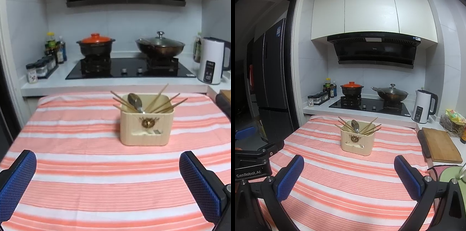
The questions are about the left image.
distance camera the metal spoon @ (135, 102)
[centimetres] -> 57.5 cm
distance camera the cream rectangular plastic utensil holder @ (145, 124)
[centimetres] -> 49.4 cm
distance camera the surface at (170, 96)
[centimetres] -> 80.7 cm
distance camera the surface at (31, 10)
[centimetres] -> 86.2 cm
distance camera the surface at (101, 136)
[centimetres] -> 58.4 cm
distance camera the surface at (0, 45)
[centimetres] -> 64.0 cm
